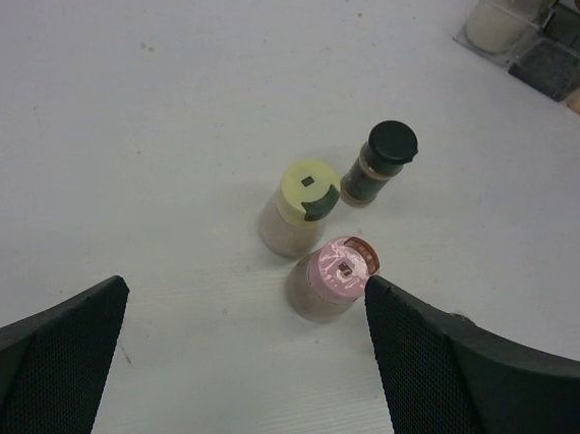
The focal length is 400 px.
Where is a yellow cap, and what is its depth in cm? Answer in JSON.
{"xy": [309, 189], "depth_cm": 30.4}
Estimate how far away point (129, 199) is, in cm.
39.9
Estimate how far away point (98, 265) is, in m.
0.379
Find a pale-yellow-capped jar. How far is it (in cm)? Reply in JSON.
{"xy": [293, 217], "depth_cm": 31.2}
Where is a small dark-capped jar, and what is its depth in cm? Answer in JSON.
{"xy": [391, 146], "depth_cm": 32.3}
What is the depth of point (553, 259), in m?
0.420
